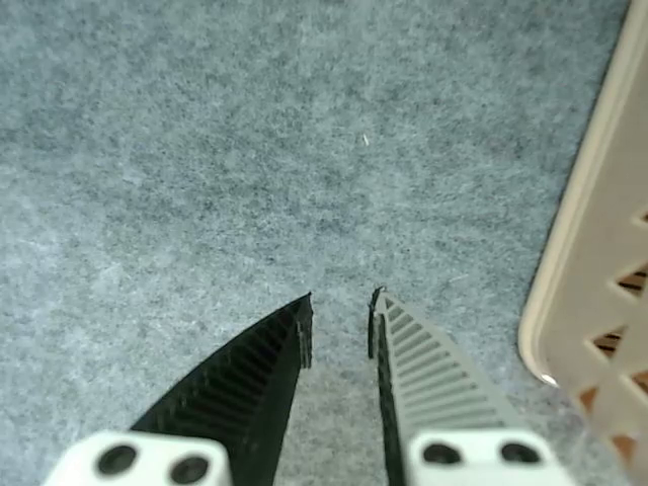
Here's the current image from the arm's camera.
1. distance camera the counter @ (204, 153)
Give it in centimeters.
Looks like 12.5 centimeters.
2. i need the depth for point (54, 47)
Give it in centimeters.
Point (54, 47) sits about 11.9 centimeters away.
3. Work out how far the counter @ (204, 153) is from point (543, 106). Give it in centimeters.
~9.0 centimeters
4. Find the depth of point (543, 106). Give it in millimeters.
I'd estimate 119 millimeters.
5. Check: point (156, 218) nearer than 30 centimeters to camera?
yes
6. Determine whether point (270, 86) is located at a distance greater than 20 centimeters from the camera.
no
